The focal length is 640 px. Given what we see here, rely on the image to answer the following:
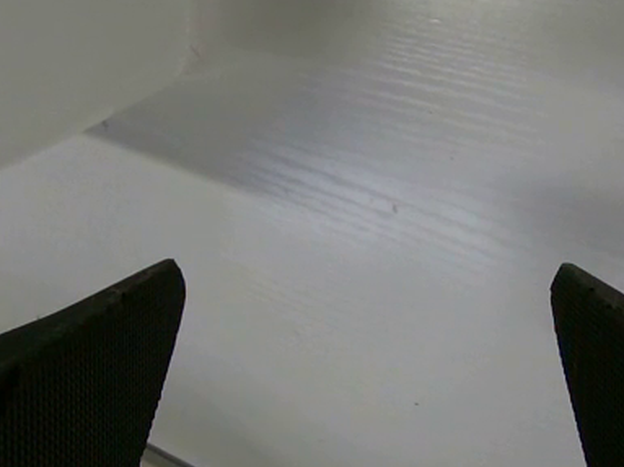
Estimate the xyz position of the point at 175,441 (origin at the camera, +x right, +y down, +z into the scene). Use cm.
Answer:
(-8.0, 12.3, 39.9)

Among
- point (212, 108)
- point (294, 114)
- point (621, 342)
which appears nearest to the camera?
point (621, 342)

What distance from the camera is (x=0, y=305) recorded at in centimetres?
44.5

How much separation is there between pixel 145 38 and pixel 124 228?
0.13 m

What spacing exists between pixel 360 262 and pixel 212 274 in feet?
0.29

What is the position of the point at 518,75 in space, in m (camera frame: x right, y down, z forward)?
(0.072, -0.055, 0.214)

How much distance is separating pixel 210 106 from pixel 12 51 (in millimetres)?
107

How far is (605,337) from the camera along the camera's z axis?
106mm

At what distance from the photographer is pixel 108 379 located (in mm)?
117

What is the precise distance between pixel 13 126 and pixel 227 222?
0.400ft

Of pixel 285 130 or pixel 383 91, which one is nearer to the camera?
pixel 383 91

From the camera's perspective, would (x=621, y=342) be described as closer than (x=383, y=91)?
Yes

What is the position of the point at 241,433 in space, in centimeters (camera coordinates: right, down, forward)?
(-3.7, 10.9, 36.4)

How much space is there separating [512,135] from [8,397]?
0.18 metres

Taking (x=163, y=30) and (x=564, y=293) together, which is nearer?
(x=564, y=293)

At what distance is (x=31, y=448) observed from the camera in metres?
0.10

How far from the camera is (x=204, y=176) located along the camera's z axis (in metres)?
0.31

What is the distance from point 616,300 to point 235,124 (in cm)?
20.7

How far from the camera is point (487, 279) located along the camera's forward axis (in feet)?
0.82

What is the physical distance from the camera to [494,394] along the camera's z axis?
0.879ft

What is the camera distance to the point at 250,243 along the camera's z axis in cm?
30.9

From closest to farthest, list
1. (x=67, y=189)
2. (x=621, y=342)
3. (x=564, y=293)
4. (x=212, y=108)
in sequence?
(x=621, y=342) < (x=564, y=293) < (x=212, y=108) < (x=67, y=189)

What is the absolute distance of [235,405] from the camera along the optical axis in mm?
358
